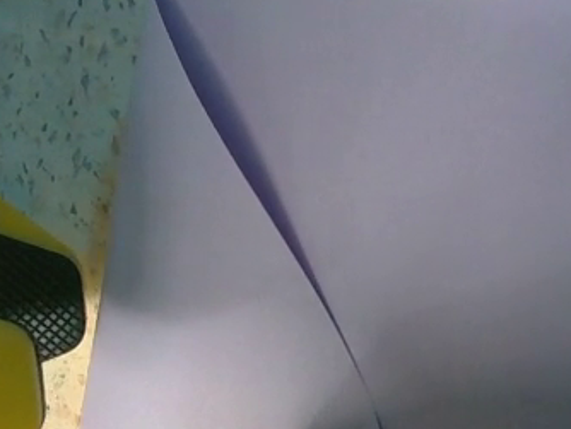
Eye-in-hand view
Comparing pixel (26, 28) and pixel (559, 318), the smaller distance from the camera belongs to pixel (559, 318).
Comparing how far pixel (147, 86) and pixel (335, 421) are from the camera, the farther is pixel (147, 86).
The depth of pixel (351, 347) is 87 millimeters.
Measured from the camera, pixel (38, 423) is 79 millimeters away.
Pixel (300, 235) lies at roughly 91 millimeters from the camera.
